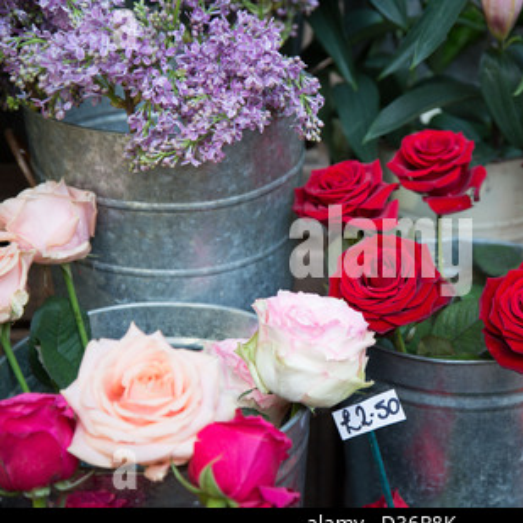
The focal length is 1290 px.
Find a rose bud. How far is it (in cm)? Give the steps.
Pixel: (308, 349)
Endpoints: (256, 332), (364, 366)
Size in the image = √((364 - 256)² + (366 - 332)²) = 113 px
Real size ≈ 7.6 cm
Distance = focal length · real size / size in the image = 1290 · 7.6 / 113 = 86.8 cm
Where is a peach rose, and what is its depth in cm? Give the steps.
Pixel: (144, 401)
Endpoints: (77, 415), (220, 386)
Size in the image = √((220 - 77)² + (415 - 386)²) = 146 px
Real size ≈ 9.3 cm
Distance = focal length · real size / size in the image = 1290 · 9.3 / 146 = 82.2 cm
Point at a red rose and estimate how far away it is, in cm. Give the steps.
Pixel: (390, 281)
Endpoints: (337, 271), (451, 297)
Size in the image = √((451 - 337)² + (297 - 271)²) = 117 px
Real size ≈ 8.6 cm
Distance = focal length · real size / size in the image = 1290 · 8.6 / 117 = 94.8 cm
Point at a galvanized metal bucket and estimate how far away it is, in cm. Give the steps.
Pixel: (176, 214)
Endpoints: (34, 173), (291, 247)
Size in the image = √((291 - 34)² + (247 - 173)²) = 267 px
Real size ≈ 21.9 cm
Distance = focal length · real size / size in the image = 1290 · 21.9 / 267 = 105.8 cm
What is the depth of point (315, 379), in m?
0.857
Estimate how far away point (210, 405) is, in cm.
83.2
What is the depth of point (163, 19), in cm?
96.5
